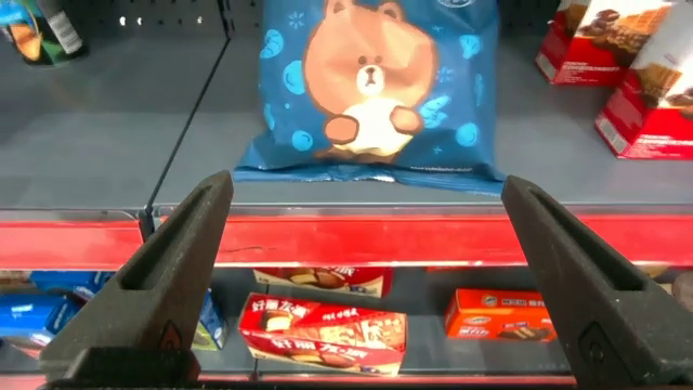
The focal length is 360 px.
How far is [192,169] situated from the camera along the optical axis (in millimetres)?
263

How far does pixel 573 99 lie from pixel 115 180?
38.0 cm

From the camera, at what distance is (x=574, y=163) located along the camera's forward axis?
261 mm

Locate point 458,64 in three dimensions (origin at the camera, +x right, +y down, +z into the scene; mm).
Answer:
(63, -74, 201)

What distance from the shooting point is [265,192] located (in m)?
0.242

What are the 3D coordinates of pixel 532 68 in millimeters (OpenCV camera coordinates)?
(179, -123, 344)

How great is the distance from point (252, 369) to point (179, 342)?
0.525 meters

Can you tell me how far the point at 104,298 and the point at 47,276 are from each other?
600mm

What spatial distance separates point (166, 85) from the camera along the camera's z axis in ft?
1.111

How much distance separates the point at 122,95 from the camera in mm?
329

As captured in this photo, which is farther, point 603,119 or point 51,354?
point 603,119

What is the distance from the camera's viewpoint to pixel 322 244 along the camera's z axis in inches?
9.30

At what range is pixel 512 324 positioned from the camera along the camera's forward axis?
1.641 ft

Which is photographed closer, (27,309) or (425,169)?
(425,169)

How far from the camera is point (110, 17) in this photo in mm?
397

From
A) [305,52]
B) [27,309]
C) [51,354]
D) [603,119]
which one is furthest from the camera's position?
[27,309]

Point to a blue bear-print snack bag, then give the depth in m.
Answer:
(373,87), 0.197 m

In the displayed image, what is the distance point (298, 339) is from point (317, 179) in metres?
0.299
